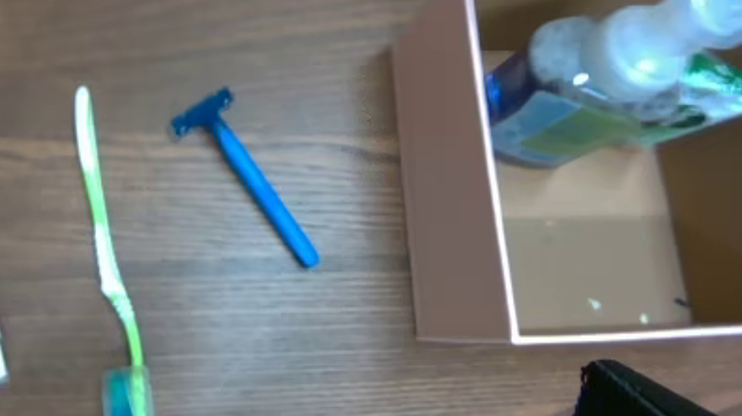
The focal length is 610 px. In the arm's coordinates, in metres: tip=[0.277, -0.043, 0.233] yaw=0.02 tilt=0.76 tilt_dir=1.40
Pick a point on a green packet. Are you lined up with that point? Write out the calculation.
Green packet: pixel (720, 96)
Where the gripper would land if it went straight down: (197, 354)
Gap right in the image: about 0.264 m
Gap up in the image: about 0.134 m
Image right, in the arm's axes = (cos(yaw), sin(yaw)) = (cos(0.02), sin(0.02)) = (1.000, 0.020)
Image up, in the arm's axes = (-sin(yaw), cos(yaw)) = (-0.020, 1.000)
Move = gap right * image right + gap up * image up = 0.264 * (1.000, 0.020) + 0.134 * (-0.020, 1.000) = (0.261, 0.139) m
Target = tip + move = (0.277, -0.043) + (0.261, 0.139) = (0.538, 0.096) m
Length of the move = sqrt(0.261^2 + 0.139^2) = 0.296 m
Lined up (within 0.02 m)? 0.296 >= 0.02, so no
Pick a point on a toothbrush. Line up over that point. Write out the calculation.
Toothbrush: pixel (124, 385)
Where the gripper would land if it went straight down: (197, 354)
Gap right in the image: about -0.036 m
Gap up in the image: about -0.015 m
Image right, in the arm's axes = (cos(yaw), sin(yaw)) = (cos(0.02), sin(0.02)) = (1.000, 0.020)
Image up, in the arm's axes = (-sin(yaw), cos(yaw)) = (-0.020, 1.000)
Move = gap right * image right + gap up * image up = -0.036 * (1.000, 0.020) + (-0.015) * (-0.020, 1.000) = (-0.036, -0.016) m
Target = tip + move = (0.277, -0.043) + (-0.036, -0.016) = (0.241, -0.059) m
Length of the move = sqrt((-0.036)^2 + (-0.016)^2) = 0.039 m
Lined up to begin with (within 0.02 m)? 0.039 >= 0.02, so no
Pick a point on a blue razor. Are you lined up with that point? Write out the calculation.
Blue razor: pixel (203, 117)
Where the gripper would land if it went straight down: (197, 354)
Gap right in the image: about -0.003 m
Gap up in the image: about 0.130 m
Image right, in the arm's axes = (cos(yaw), sin(yaw)) = (cos(0.02), sin(0.02)) = (1.000, 0.020)
Image up, in the arm's axes = (-sin(yaw), cos(yaw)) = (-0.020, 1.000)
Move = gap right * image right + gap up * image up = -0.003 * (1.000, 0.020) + 0.130 * (-0.020, 1.000) = (-0.006, 0.130) m
Target = tip + move = (0.277, -0.043) + (-0.006, 0.130) = (0.271, 0.087) m
Length of the move = sqrt((-0.006)^2 + 0.130^2) = 0.130 m
Lined up (within 0.02 m)? 0.130 >= 0.02, so no
